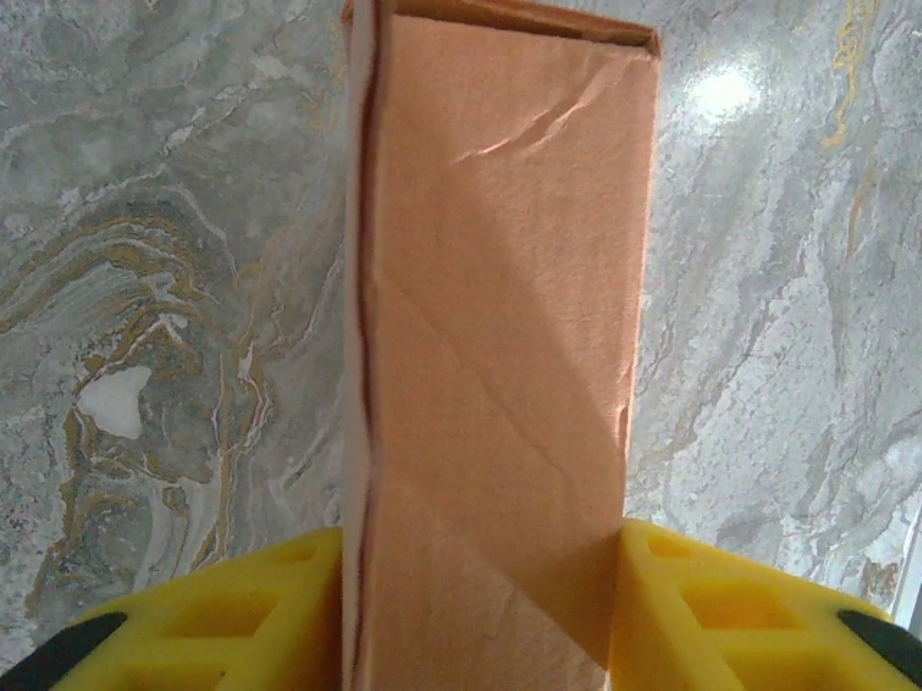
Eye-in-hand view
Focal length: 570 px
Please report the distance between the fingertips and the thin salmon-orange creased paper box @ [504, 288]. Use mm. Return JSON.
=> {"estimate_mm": 47}
